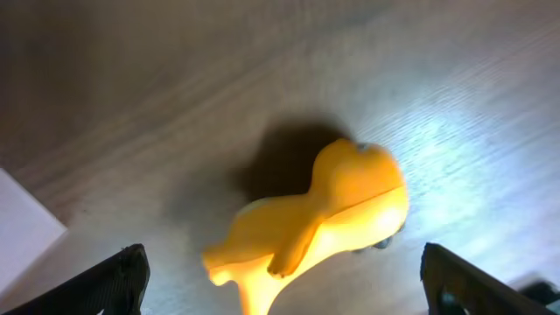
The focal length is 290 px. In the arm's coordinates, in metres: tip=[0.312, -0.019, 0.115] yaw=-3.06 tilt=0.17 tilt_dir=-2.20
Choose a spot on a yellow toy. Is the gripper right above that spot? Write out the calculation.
Yellow toy: pixel (292, 230)
Going straight down, the gripper lands at: (260, 154)
Offset right in the picture ~ 0.017 m
Offset up in the picture ~ -0.030 m
Picture right, in the arm's axes = (cos(yaw), sin(yaw)) = (cos(-3.06), sin(-3.06)) = (-0.997, -0.082)
Picture up, in the arm's axes = (-sin(yaw), cos(yaw)) = (0.082, -0.997)
Move = offset right * picture right + offset up * picture up = 0.017 * (-0.997, -0.082) + (-0.030) * (0.082, -0.997) = (-0.019, 0.029) m
Goal = tip + move = (0.312, -0.019) + (-0.019, 0.029) = (0.293, 0.010) m
Length of the move = sqrt((-0.019)**2 + 0.029**2) = 0.035 m
Lined up (within 0.02 m)? 0.035 >= 0.02, so no
